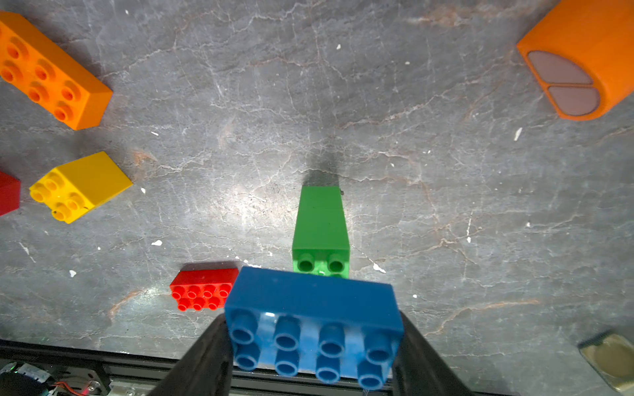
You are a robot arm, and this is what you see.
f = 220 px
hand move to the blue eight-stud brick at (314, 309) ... right: 0 cm, up: 2 cm, back: 1 cm
